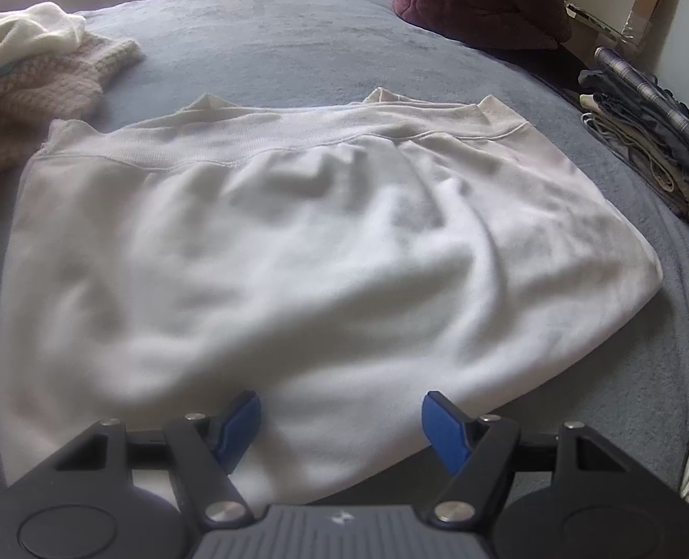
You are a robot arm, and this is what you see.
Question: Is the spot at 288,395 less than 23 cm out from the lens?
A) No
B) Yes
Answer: B) Yes

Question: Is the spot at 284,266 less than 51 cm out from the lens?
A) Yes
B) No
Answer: A) Yes

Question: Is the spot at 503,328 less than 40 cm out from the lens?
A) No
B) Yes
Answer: B) Yes

